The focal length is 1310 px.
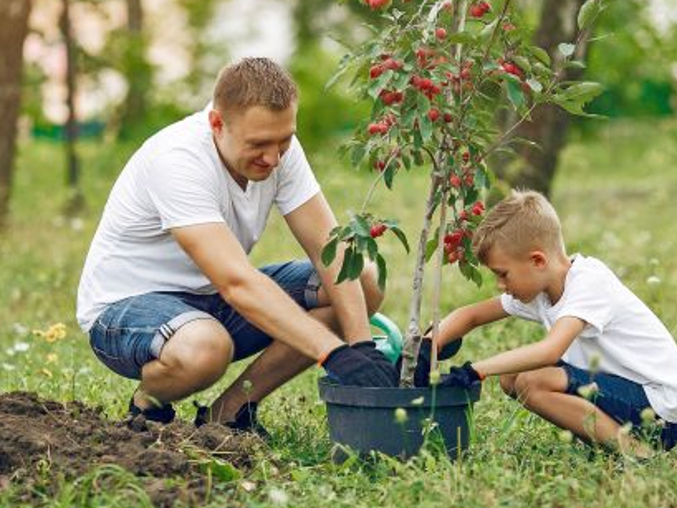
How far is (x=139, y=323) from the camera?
4.42 metres

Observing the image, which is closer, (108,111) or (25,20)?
(25,20)

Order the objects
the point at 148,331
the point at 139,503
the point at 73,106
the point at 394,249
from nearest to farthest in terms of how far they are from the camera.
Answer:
the point at 139,503, the point at 148,331, the point at 394,249, the point at 73,106

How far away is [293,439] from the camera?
181 inches

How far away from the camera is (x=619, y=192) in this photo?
13922 mm

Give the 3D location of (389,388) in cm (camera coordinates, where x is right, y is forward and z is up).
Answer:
(15, 389, -40)

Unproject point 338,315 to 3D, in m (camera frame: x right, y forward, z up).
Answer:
(0.00, 4.61, -0.22)

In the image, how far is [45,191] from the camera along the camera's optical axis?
14.6 metres

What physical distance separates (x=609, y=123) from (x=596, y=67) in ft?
8.89

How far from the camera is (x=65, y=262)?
27.6 feet

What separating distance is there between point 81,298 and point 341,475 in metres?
1.27

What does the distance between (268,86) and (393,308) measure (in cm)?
341

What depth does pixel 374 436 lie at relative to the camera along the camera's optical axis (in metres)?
3.95

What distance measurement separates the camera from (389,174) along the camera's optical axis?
156 inches

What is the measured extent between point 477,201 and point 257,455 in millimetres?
1068

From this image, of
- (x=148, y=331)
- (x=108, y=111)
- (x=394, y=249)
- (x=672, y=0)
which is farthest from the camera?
(x=672, y=0)

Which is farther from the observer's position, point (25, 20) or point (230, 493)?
point (25, 20)

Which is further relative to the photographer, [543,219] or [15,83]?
[15,83]

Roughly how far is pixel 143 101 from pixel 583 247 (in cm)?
838

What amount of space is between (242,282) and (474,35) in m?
1.09

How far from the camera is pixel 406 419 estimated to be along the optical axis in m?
3.92

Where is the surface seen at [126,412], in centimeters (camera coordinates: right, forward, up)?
(-80, 498, -60)

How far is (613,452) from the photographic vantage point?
422 cm
